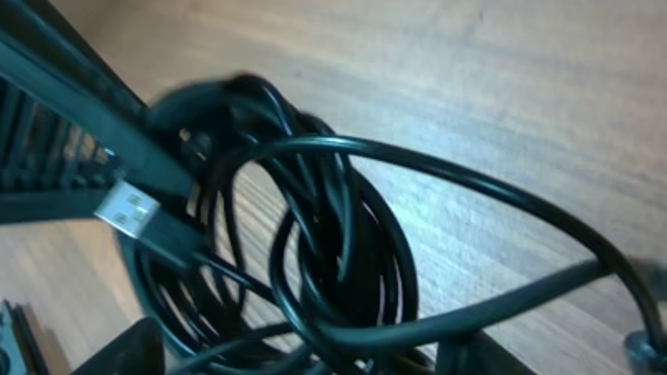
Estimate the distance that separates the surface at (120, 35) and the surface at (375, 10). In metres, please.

~0.440 meters

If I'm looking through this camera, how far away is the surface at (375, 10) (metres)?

~0.467 meters

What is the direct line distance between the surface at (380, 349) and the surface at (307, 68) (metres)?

~0.397 meters

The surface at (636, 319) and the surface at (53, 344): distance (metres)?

~0.447 meters

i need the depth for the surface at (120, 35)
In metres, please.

~0.738 meters

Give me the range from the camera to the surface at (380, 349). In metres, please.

~0.106 meters

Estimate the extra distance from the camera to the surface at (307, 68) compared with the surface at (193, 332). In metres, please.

~0.328 meters

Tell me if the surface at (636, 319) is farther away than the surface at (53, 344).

Nope

